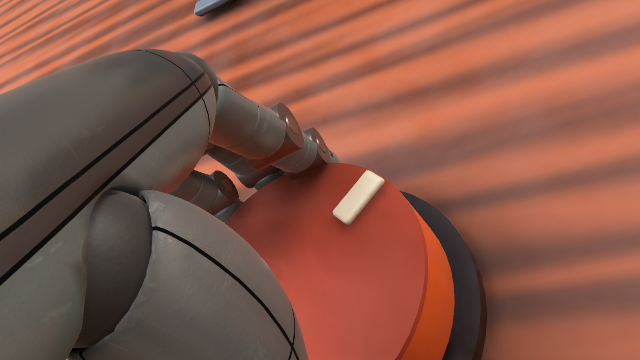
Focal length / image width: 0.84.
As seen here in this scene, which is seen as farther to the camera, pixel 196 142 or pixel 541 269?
pixel 541 269

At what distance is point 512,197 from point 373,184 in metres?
0.064

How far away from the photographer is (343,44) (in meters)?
0.337

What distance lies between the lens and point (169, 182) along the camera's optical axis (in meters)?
0.111

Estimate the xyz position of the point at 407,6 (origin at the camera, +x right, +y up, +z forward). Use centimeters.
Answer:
(5.2, 10.4, 32.4)

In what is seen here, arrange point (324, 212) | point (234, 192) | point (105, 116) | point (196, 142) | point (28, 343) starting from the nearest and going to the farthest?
1. point (28, 343)
2. point (105, 116)
3. point (196, 142)
4. point (324, 212)
5. point (234, 192)

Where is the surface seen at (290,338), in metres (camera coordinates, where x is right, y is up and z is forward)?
(-0.006, -0.030, 0.102)

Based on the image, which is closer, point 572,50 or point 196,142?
point 196,142

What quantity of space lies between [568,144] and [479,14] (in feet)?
0.330

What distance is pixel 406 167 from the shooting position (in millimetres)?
261

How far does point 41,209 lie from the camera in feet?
0.241

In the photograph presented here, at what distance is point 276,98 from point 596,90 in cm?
18.6

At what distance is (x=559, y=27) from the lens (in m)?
0.257

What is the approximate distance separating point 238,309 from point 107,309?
0.021m

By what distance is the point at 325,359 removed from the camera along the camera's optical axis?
0.581ft

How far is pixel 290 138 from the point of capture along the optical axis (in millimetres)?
189

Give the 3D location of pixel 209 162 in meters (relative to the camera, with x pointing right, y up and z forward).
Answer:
(-0.071, 0.011, 0.346)

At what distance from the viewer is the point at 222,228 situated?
98 millimetres

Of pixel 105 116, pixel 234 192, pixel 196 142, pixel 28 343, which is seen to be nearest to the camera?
pixel 28 343

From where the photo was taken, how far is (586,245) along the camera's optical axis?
19.9cm

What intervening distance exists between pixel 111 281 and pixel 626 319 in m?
0.169

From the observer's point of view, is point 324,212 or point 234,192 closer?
point 324,212

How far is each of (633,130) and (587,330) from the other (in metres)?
0.083
